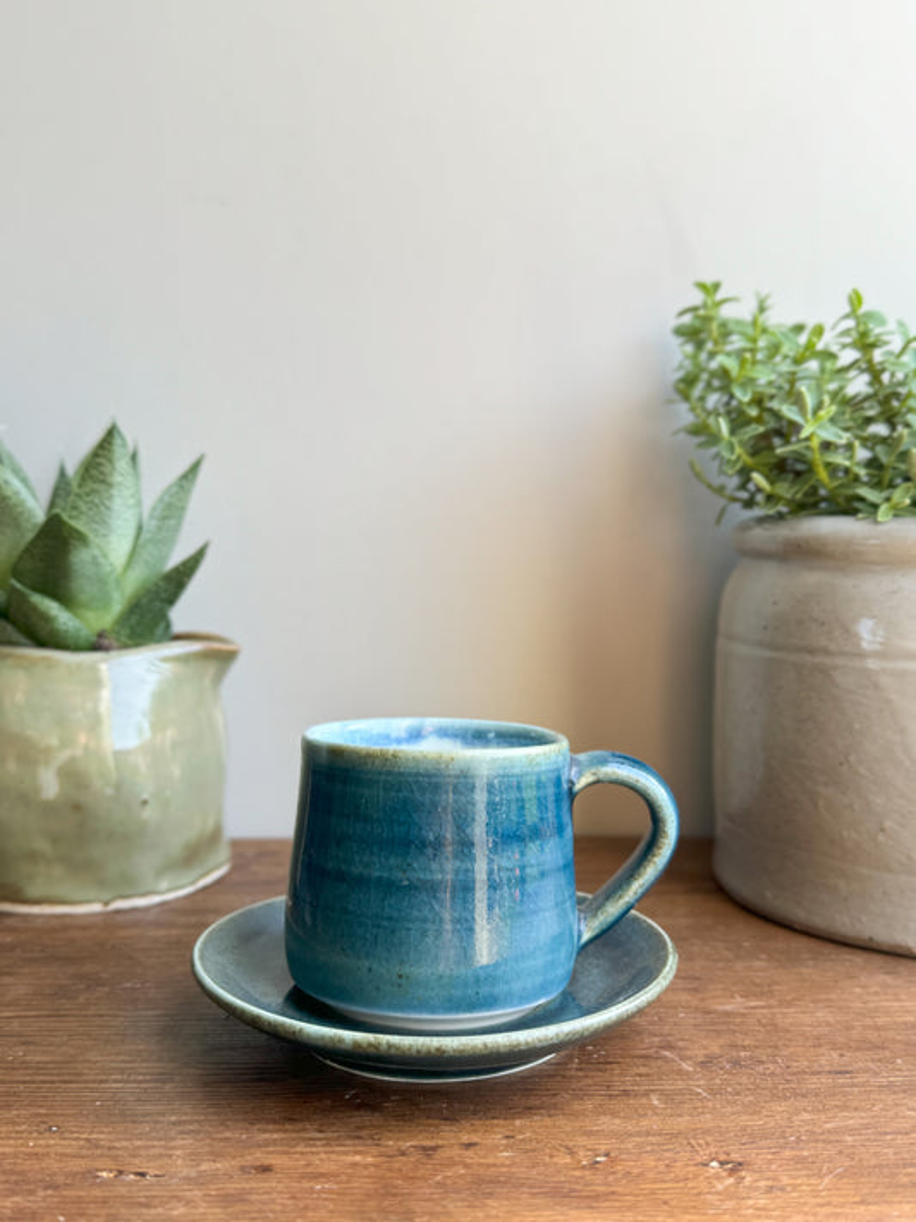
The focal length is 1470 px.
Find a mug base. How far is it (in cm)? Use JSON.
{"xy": [435, 1020], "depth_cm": 42.1}
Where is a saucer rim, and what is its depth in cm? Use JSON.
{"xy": [432, 1044], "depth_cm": 39.9}
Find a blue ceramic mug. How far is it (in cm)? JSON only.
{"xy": [451, 867], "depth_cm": 42.4}
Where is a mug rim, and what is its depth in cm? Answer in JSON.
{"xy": [437, 727], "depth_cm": 50.1}
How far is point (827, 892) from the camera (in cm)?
56.5
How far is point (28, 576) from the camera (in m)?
0.58
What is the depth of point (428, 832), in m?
0.42
